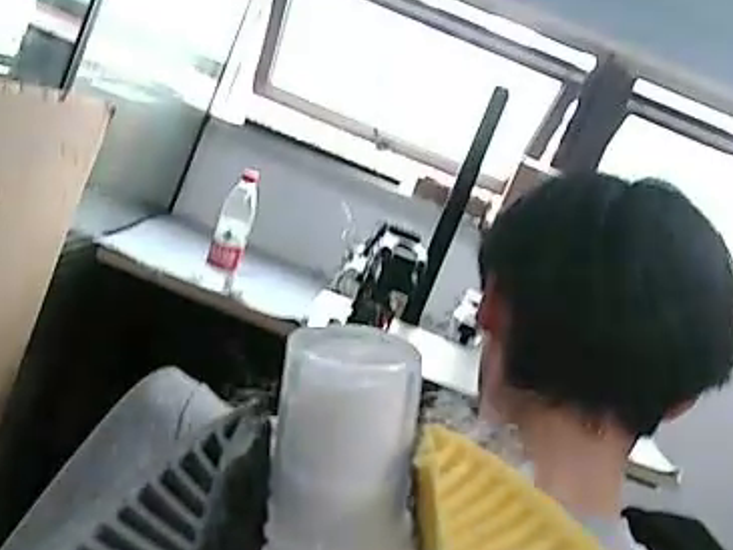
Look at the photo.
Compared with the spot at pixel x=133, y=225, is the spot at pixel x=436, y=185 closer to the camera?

no

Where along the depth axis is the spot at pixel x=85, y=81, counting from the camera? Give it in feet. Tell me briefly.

Approximately 3.9ft.

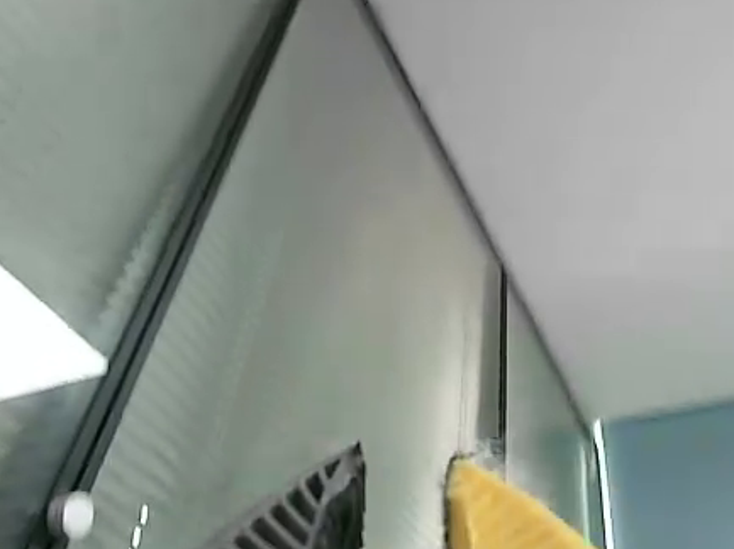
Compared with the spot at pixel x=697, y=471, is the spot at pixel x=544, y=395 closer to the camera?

yes

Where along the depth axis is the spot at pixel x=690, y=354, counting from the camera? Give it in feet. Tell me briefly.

Approximately 5.8ft.

